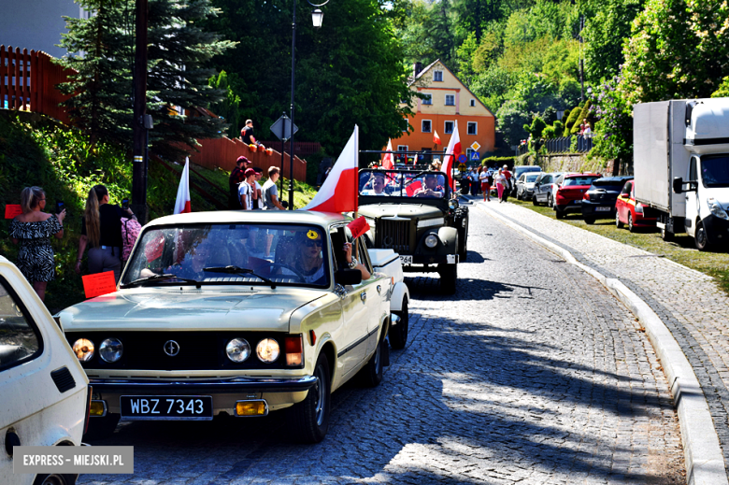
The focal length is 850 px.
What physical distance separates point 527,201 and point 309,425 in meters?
46.8

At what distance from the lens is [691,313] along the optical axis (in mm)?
11656

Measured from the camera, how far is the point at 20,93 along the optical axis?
661 inches

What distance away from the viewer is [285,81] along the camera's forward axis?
166 feet

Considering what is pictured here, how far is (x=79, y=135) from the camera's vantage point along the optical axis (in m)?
17.5

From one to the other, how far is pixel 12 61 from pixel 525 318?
11750 mm

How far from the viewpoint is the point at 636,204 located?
87.5ft

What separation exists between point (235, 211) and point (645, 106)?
20.1 m

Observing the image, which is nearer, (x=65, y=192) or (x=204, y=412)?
(x=204, y=412)

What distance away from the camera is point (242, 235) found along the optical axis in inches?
257

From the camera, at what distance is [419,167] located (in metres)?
16.6

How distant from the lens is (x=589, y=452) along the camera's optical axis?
19.2 feet

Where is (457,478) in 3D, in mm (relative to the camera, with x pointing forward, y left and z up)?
(5188, -565, -1437)

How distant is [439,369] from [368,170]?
8299mm

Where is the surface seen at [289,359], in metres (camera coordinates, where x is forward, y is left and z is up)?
(5.32, 0.47, -0.73)

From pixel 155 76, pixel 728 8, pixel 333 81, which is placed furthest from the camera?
pixel 333 81

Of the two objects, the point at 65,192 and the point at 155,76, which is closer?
the point at 65,192

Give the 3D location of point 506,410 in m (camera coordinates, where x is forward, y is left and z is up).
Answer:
(6.93, -1.15, -1.37)

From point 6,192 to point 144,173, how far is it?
2.37 meters

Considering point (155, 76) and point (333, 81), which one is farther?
point (333, 81)

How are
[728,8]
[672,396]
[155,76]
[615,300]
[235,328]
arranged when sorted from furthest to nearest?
[728,8], [155,76], [615,300], [672,396], [235,328]

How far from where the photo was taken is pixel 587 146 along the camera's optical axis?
175ft

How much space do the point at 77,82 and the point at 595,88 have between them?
26.8m
